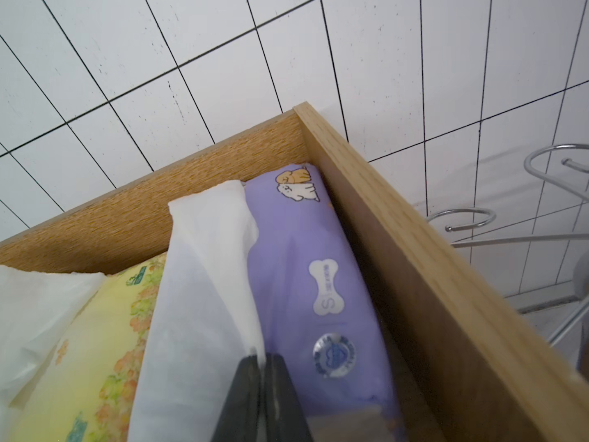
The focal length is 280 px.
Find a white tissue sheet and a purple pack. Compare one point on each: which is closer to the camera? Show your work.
White tissue sheet: pixel (5, 312), depth ≈ 16.6 cm
Purple pack: pixel (320, 328), depth ≈ 9.4 cm
Compare the depths: 9.4 < 16.6
Closer to the camera: purple pack
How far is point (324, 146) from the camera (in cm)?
14.4
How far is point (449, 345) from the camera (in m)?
0.07
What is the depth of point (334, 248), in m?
0.11
